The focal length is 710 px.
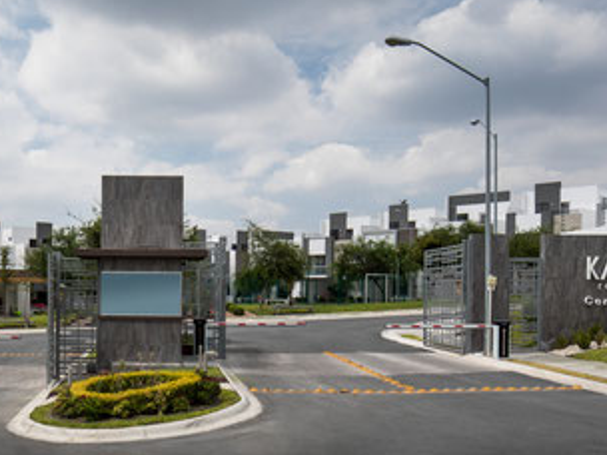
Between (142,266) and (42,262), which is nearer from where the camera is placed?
(142,266)

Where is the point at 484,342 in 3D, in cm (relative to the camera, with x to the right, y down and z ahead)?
(612, 397, 2565)

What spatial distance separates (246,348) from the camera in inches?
1082

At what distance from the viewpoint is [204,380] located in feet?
44.8

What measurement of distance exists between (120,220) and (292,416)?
337 inches

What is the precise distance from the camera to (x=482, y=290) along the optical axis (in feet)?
90.0

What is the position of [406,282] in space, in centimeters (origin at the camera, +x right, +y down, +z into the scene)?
(1111, 611, 8101)

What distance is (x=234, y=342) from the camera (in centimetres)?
3024

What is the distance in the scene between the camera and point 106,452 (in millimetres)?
10058

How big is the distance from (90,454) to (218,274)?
12.6 m

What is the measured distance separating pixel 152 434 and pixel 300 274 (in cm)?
4554

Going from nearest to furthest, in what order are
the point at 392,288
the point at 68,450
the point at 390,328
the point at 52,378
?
the point at 68,450, the point at 52,378, the point at 390,328, the point at 392,288

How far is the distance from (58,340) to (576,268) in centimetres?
1848

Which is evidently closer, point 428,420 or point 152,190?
point 428,420

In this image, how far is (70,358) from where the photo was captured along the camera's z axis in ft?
64.3

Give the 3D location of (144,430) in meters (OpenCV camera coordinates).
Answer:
(-2.56, 3.27, 11.18)

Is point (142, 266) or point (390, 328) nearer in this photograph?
point (142, 266)

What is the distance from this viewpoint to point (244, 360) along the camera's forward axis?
75.6 ft

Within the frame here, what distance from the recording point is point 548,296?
87.4 feet

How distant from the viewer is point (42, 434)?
1103 centimetres

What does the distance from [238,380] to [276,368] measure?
3.52 meters

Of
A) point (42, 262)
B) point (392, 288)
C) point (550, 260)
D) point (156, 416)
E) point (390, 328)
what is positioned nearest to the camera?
point (156, 416)

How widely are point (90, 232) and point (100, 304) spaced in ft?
82.9
